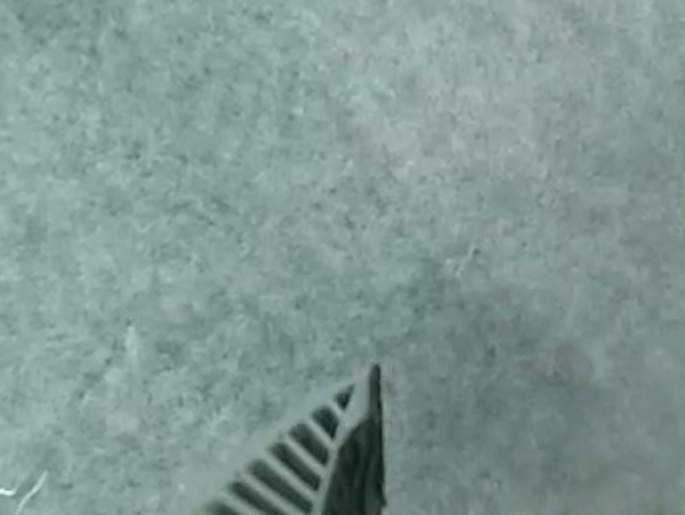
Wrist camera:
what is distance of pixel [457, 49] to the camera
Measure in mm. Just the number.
181
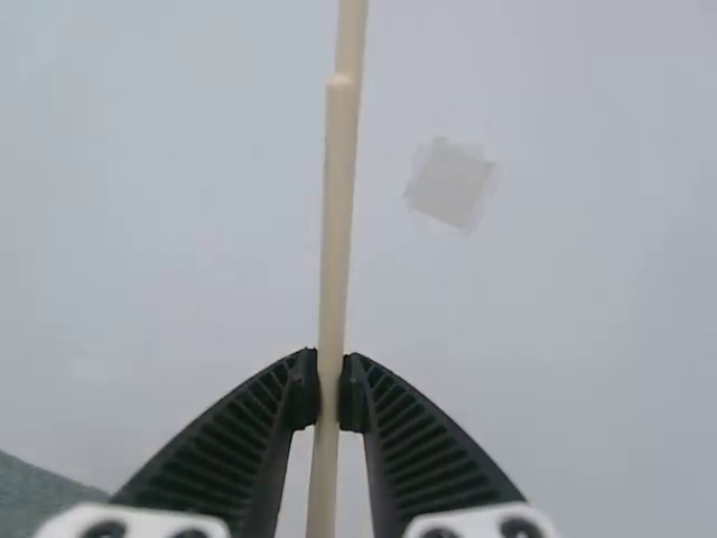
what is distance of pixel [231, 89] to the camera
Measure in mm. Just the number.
402
